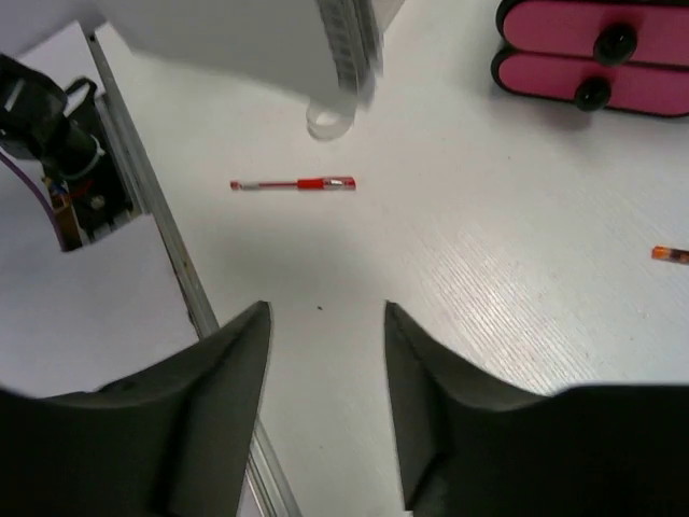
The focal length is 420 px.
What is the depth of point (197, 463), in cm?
7.6
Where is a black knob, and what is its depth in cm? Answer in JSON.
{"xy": [616, 43], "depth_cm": 32.9}
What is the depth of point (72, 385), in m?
0.45
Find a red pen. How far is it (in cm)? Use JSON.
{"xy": [331, 182], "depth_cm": 45.8}
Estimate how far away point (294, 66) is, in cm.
21.9
